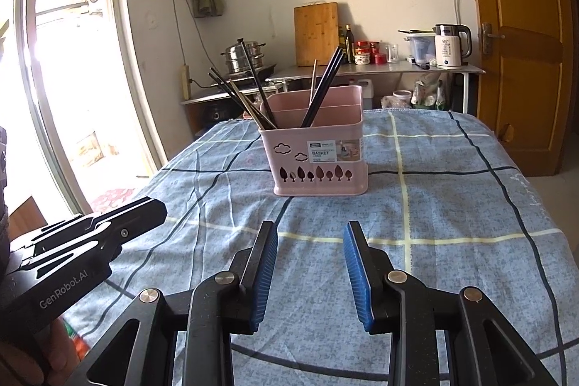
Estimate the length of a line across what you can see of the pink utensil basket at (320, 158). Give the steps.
Physical span ≈ 14.0 cm
Edge pixels: (264, 147), (362, 139)
Span in the image = √((362 - 264)² + (147 - 139)²) = 98 px
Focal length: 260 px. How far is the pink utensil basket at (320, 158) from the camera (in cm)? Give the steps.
Depth = focal length · physical span / span in the image = 260 · 14.0 / 98 = 37.1 cm
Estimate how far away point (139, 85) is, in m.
1.24
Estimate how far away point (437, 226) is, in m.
0.28
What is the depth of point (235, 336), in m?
0.20
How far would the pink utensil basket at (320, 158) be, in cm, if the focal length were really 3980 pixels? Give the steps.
Depth = focal length · physical span / span in the image = 3980 · 14.0 / 98 = 568.6 cm
